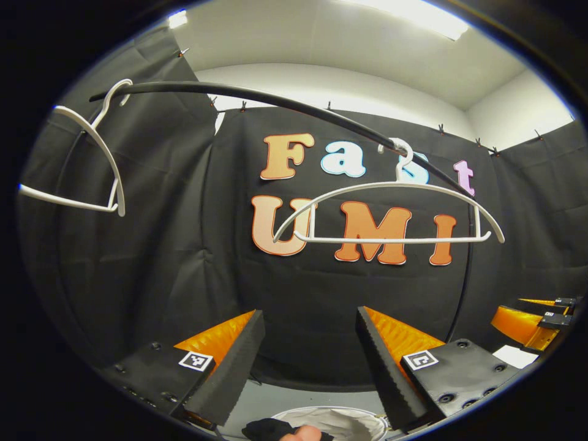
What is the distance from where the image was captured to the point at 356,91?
113.7 cm

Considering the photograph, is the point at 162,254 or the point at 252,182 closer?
the point at 162,254

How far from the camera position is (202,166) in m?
1.01

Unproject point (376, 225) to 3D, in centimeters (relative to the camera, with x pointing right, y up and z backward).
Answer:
(38.3, -2.4, -85.5)

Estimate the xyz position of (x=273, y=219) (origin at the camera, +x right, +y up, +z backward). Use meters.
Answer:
(-0.103, 0.005, -0.971)

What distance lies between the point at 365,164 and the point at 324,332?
39.19 inches

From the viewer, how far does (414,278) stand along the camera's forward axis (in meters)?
0.77

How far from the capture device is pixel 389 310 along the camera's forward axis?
765mm

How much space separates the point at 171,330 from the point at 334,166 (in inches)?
49.77

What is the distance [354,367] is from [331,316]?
41.3 centimetres

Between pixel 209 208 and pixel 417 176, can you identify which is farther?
pixel 209 208

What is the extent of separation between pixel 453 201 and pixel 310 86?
1.34 meters

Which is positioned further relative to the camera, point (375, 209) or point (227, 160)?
point (227, 160)

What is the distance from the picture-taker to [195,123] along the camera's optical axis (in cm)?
89.7

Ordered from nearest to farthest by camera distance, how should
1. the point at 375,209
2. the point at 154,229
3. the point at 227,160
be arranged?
1. the point at 154,229
2. the point at 375,209
3. the point at 227,160

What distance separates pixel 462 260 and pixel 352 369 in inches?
34.83

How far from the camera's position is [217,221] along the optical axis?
3.317ft

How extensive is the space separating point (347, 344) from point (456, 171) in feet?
3.99

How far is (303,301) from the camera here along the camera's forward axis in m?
0.86

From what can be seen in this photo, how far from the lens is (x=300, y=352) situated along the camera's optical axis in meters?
0.81

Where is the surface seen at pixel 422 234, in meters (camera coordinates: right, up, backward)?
(0.618, -0.074, -0.794)

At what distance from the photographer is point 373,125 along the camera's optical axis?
3.209 feet

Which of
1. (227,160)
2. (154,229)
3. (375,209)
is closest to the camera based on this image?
(154,229)
